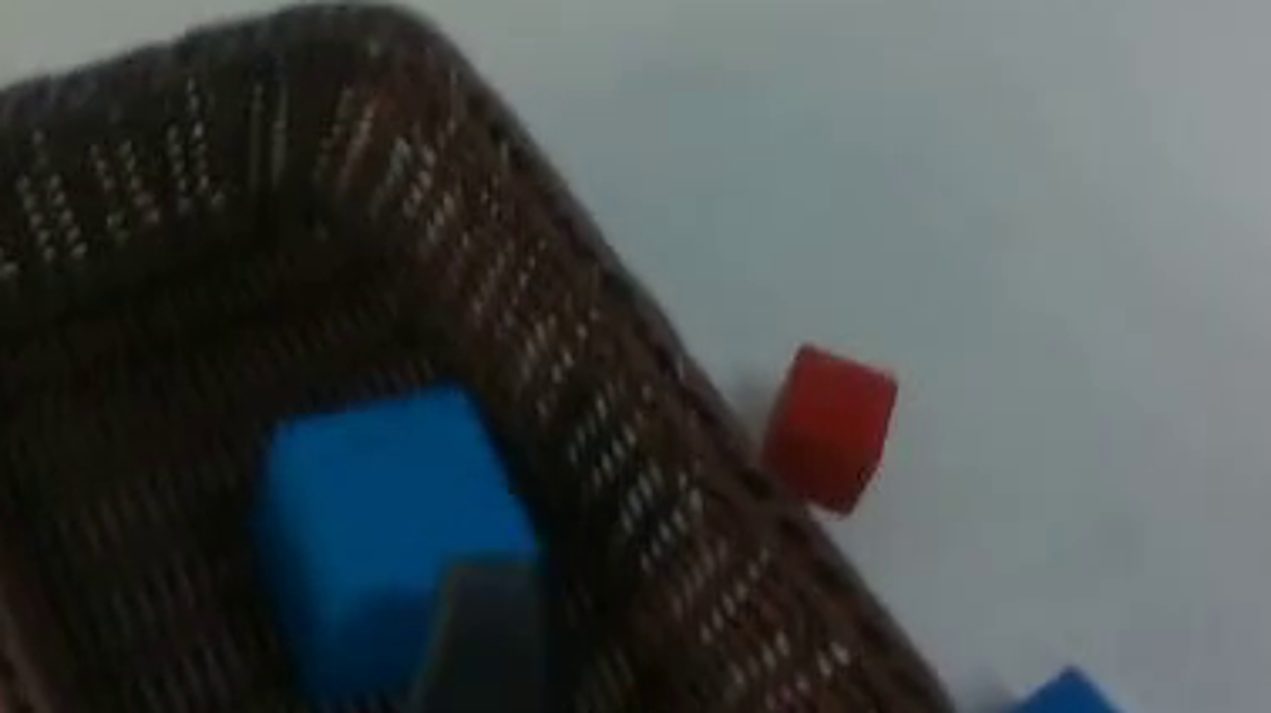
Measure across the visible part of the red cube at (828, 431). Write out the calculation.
Real size ≈ 3.0 cm
Endpoints: (775, 413), (884, 450)
Size in pixels = √((884 - 775)² + (450 - 413)²) = 115 px
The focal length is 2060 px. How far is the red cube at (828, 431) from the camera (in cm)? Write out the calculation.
Depth = focal length × real size / size in pixels = 2060 × 3.0 / 115 = 53.7 cm
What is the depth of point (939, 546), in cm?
56.5
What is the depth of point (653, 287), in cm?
61.1
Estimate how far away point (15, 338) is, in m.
0.553
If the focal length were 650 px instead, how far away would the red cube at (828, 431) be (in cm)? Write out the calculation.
Depth = focal length × real size / size in pixels = 650 × 3.0 / 115 = 17.0 cm
